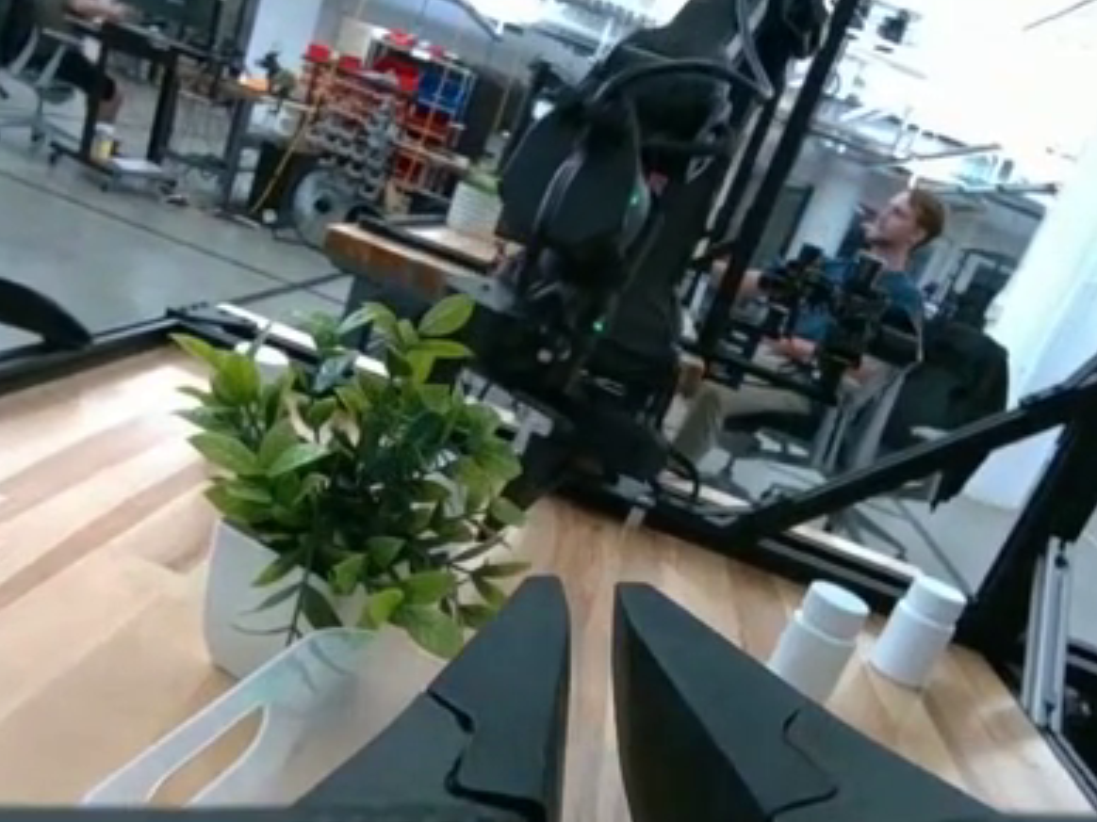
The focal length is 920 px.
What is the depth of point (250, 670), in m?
0.381
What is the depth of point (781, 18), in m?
0.630
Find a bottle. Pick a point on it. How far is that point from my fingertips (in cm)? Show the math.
Where the fingertips would meet: at (600, 631), depth ~ 11.0 cm
Bottle: at (812, 651), depth ~ 53.8 cm
Forward = object depth - fingertip depth = 53.8 - 11.0 = 42.8 cm
Right of the fingertips ~ 16.5 cm
Down from the fingertips ~ 8.7 cm
Straight-line distance = sqrt(forward**2 + right**2 + down**2) = sqrt(42.8**2 + 16.5**2 + 8.7**2) = 46.7 cm
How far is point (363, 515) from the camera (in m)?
0.368
